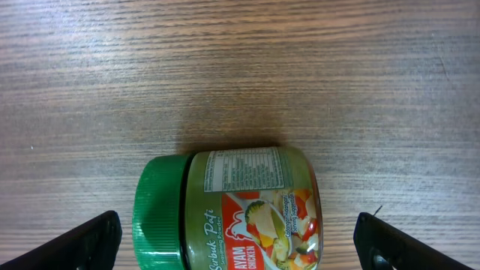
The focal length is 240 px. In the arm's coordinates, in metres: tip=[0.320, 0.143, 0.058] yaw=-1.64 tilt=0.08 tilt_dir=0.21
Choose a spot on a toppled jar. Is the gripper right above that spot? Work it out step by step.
Toppled jar: pixel (227, 212)
Where the gripper would land: (237, 216)
Error right in the picture ≈ -0.004 m
Error up in the picture ≈ 0.000 m
Picture right, in the arm's axes = (cos(yaw), sin(yaw)) = (cos(-1.64), sin(-1.64)) = (-0.069, -0.998)
Picture up, in the arm's axes = (-sin(yaw), cos(yaw)) = (0.998, -0.069)
Move = error right · picture right + error up · picture up = -0.004 · (-0.069, -0.998) + 0.000 · (0.998, -0.069) = (0.000, 0.004) m
New position = tip + move = (0.320, 0.143) + (0.000, 0.004) = (0.320, 0.147) m
Distance to move = √(0.000² + 0.004²) = 0.004 m
Lined up (within 0.02 m)? 0.004 < 0.02, so yes
